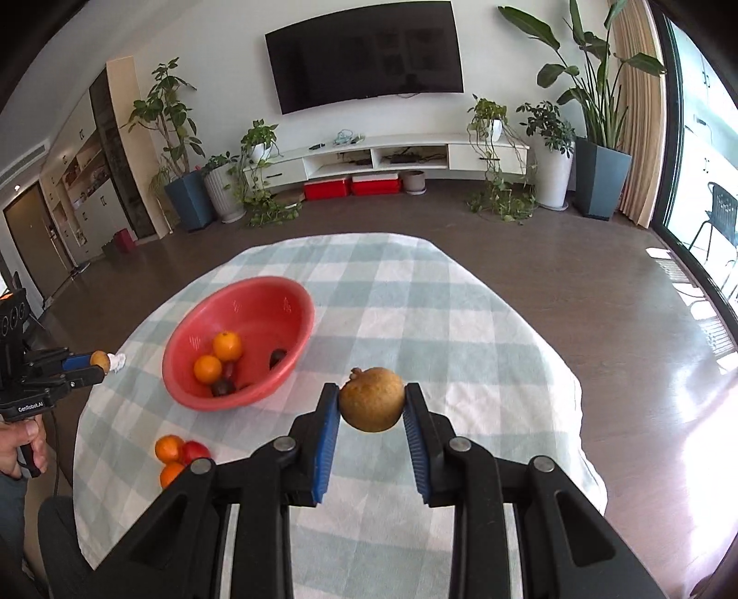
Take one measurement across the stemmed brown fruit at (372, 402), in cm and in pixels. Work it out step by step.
Real span ≈ 2.7 cm
Endpoints: (372, 367), (372, 432)
Span in the image = 432 - 367 = 65 px
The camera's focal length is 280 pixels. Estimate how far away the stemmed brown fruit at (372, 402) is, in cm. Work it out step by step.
Depth = focal length * real span / span in the image = 280 * 2.7 / 65 = 11.6 cm
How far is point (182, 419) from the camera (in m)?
0.27
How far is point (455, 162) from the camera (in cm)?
153.1
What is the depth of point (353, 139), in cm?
177.8
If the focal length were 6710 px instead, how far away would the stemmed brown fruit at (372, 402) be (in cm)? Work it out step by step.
Depth = focal length * real span / span in the image = 6710 * 2.7 / 65 = 278.7 cm
